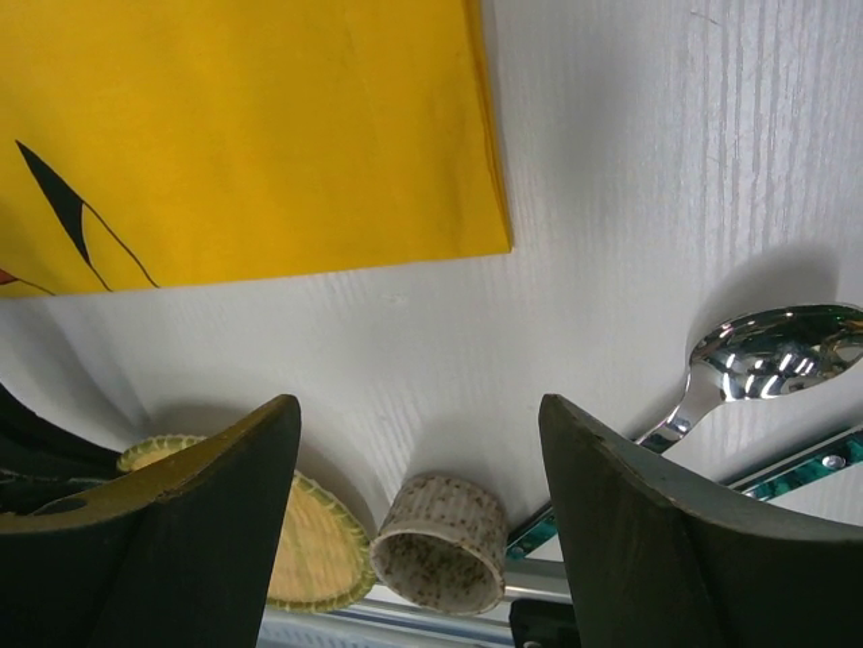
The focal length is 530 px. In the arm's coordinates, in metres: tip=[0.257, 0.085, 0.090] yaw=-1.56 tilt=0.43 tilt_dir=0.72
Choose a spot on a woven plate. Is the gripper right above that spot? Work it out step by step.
Woven plate: pixel (321, 570)
Where the gripper would land: (475, 281)
Error right in the picture ~ -0.096 m
Error up in the picture ~ -0.237 m
Picture right, in the arm's axes = (cos(yaw), sin(yaw)) = (cos(-1.56), sin(-1.56)) = (0.011, -1.000)
Picture up, in the arm's axes = (-sin(yaw), cos(yaw)) = (1.000, 0.011)
Move = error right * picture right + error up * picture up = -0.096 * (0.011, -1.000) + (-0.237) * (1.000, 0.011) = (-0.238, 0.093) m
New position = tip + move = (0.257, 0.085) + (-0.238, 0.093) = (0.019, 0.178) m
Distance to move = sqrt((-0.238)**2 + 0.093**2) = 0.256 m
Lined up (within 0.02 m)? 0.256 >= 0.02, so no
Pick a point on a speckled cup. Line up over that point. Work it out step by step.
Speckled cup: pixel (411, 550)
Where the gripper would land: (475, 281)
Error right in the picture ~ -0.026 m
Error up in the picture ~ -0.171 m
Picture right, in the arm's axes = (cos(yaw), sin(yaw)) = (cos(-1.56), sin(-1.56)) = (0.011, -1.000)
Picture up, in the arm's axes = (-sin(yaw), cos(yaw)) = (1.000, 0.011)
Move = error right * picture right + error up * picture up = -0.026 * (0.011, -1.000) + (-0.171) * (1.000, 0.011) = (-0.171, 0.024) m
New position = tip + move = (0.257, 0.085) + (-0.171, 0.024) = (0.086, 0.109) m
Distance to move = sqrt((-0.171)**2 + 0.024**2) = 0.173 m
Lined up already (within 0.02 m)? 0.173 >= 0.02, so no
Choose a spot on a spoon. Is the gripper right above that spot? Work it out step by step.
Spoon: pixel (777, 351)
Where the gripper would land: (475, 281)
Error right in the picture ~ 0.106 m
Error up in the picture ~ -0.001 m
Picture right, in the arm's axes = (cos(yaw), sin(yaw)) = (cos(-1.56), sin(-1.56)) = (0.011, -1.000)
Picture up, in the arm's axes = (-sin(yaw), cos(yaw)) = (1.000, 0.011)
Move = error right * picture right + error up * picture up = 0.106 * (0.011, -1.000) + (-0.001) * (1.000, 0.011) = (0.000, -0.106) m
New position = tip + move = (0.257, 0.085) + (0.000, -0.106) = (0.257, -0.021) m
Distance to move = sqrt(0.000**2 + (-0.106)**2) = 0.106 m
Lined up (within 0.02 m)? 0.106 >= 0.02, so no
